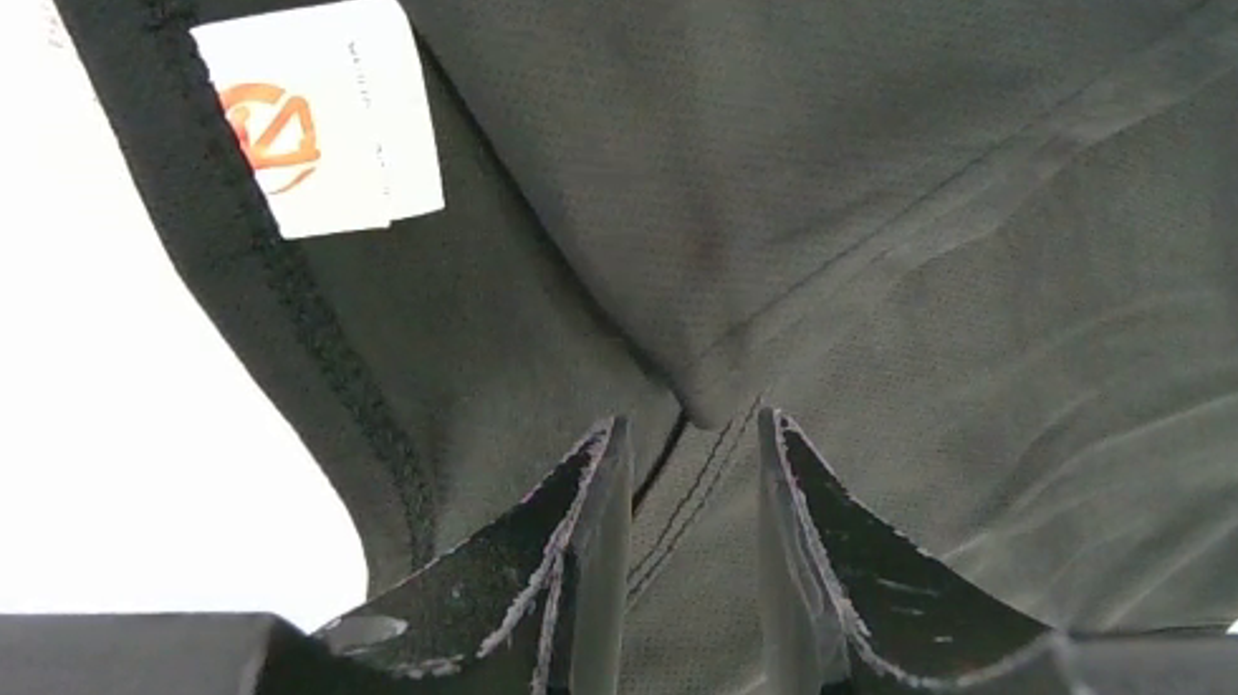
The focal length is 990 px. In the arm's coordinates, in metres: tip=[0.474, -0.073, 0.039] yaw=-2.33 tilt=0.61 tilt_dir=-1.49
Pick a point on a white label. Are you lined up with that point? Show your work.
White label: pixel (319, 114)
Where the gripper would land if lowered straight down: (626, 365)
Gap right in the picture ≈ -0.043 m
Gap up in the picture ≈ 0.049 m
Picture right, in the arm's axes = (cos(yaw), sin(yaw)) = (cos(-2.33), sin(-2.33)) = (-0.688, -0.725)
Picture up, in the arm's axes = (-sin(yaw), cos(yaw)) = (0.725, -0.688)
Move = gap right · picture right + gap up · picture up = -0.043 · (-0.688, -0.725) + 0.049 · (0.725, -0.688) = (0.065, -0.003) m
Goal = tip + move = (0.474, -0.073) + (0.065, -0.003) = (0.539, -0.076) m
Distance to move = √(0.065² + (-0.003)²) = 0.065 m
Lined up (within 0.02 m)? 0.065 ≥ 0.02, so no
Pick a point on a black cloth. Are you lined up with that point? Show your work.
Black cloth: pixel (888, 87)
Where the gripper would land if lowered straight down: (626, 365)
Gap right in the picture ≈ 0.049 m
Gap up in the picture ≈ 0.044 m
Picture right, in the arm's axes = (cos(yaw), sin(yaw)) = (cos(-2.33), sin(-2.33)) = (-0.688, -0.725)
Picture up, in the arm's axes = (-sin(yaw), cos(yaw)) = (0.725, -0.688)
Move = gap right · picture right + gap up · picture up = 0.049 · (-0.688, -0.725) + 0.044 · (0.725, -0.688) = (-0.002, -0.066) m
Goal = tip + move = (0.474, -0.073) + (-0.002, -0.066) = (0.472, -0.139) m
Distance to move = √((-0.002)² + (-0.066)²) = 0.066 m
Lined up (within 0.02 m)? 0.066 ≥ 0.02, so no
